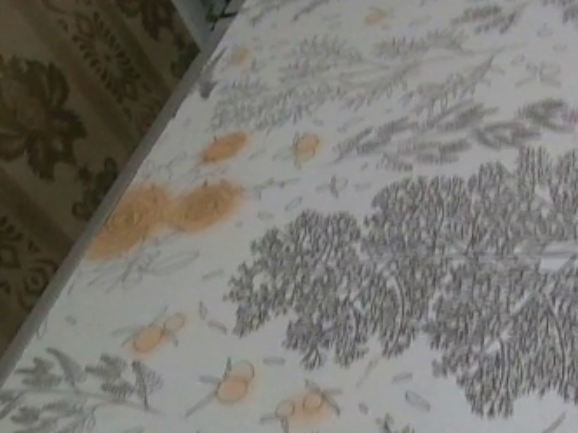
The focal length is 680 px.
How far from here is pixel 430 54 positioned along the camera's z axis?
313 mm

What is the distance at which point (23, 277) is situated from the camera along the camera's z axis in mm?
382

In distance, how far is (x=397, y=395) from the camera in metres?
0.195

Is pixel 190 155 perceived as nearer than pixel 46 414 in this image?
No

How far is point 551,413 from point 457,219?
82 millimetres

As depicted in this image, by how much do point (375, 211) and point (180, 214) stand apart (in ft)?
0.305

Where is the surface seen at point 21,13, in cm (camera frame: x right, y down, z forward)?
(-14.3, -11.0, 39.7)

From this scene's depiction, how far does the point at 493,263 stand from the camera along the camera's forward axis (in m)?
0.213

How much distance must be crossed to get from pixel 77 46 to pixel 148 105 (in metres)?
0.063

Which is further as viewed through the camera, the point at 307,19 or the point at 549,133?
the point at 307,19

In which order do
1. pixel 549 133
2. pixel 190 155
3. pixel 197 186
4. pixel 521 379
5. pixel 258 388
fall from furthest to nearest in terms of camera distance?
pixel 190 155, pixel 197 186, pixel 549 133, pixel 258 388, pixel 521 379

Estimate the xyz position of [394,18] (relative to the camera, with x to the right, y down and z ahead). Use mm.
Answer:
(55, -102, 350)

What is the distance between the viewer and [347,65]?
33.7cm

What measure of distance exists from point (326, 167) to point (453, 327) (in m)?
0.105

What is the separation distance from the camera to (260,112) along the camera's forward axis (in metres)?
0.338

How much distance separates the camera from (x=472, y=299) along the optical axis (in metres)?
0.207

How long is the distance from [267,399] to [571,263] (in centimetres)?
10.4

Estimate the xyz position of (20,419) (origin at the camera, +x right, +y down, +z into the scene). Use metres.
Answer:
(-0.095, 0.073, 0.254)

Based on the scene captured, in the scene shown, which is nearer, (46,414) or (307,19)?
(46,414)

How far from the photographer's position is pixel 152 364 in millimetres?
247

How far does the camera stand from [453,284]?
0.214m

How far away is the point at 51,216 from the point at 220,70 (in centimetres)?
12.5

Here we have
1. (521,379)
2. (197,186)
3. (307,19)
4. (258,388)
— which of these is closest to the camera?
(521,379)
